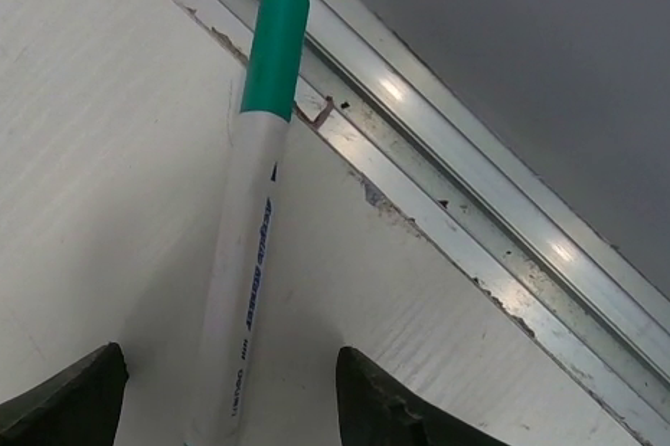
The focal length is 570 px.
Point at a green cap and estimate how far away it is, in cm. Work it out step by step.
Position in the image: (273, 68)
Endpoints: (252, 47), (300, 55)
Apparent size = √((300 − 252)² + (55 − 47)²) = 49 px
Physical size ≈ 1.2 cm
Depth = focal length × physical size / apparent size = 570 × 1.2 / 49 = 14.0 cm
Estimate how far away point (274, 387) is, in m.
0.153
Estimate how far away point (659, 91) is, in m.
0.114
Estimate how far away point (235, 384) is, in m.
0.147
